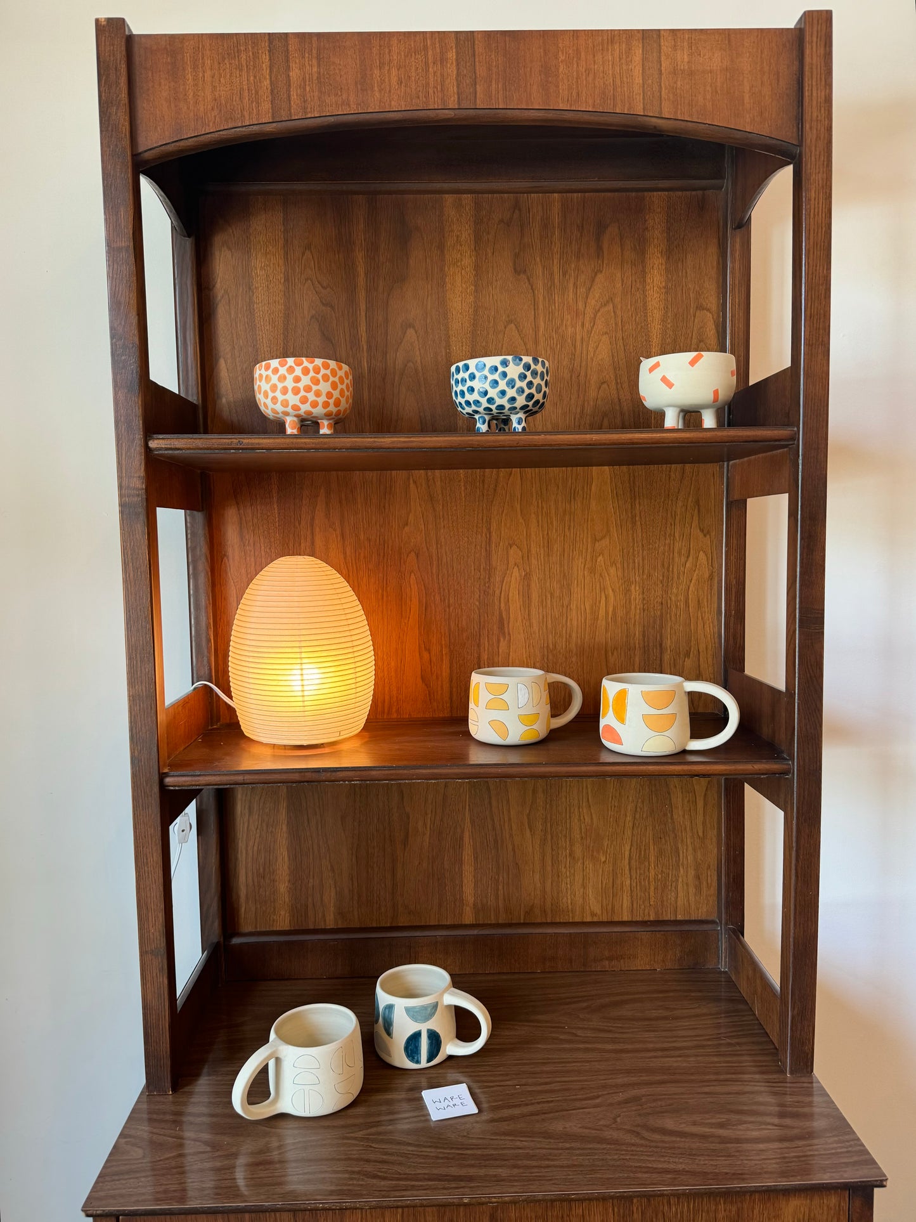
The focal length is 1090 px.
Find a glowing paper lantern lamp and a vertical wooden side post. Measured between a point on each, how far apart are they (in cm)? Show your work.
Glowing paper lantern lamp: pixel (300, 656), depth ≈ 117.5 cm
Vertical wooden side post: pixel (139, 553), depth ≈ 108.1 cm
Difference in the image plane ≈ 18.0 cm
Depth difference = 117.5 - 108.1 = 9.4 cm
Distance = √(difference in the image plane² + depth difference²) = √(18.0² + 9.4²) = 20.3 cm
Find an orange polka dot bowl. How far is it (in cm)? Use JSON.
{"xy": [303, 391], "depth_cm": 114.0}
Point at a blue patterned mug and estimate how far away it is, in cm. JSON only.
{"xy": [423, 1017], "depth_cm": 115.3}
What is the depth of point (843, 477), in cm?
140.0
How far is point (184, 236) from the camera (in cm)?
129.3
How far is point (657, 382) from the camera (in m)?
1.146
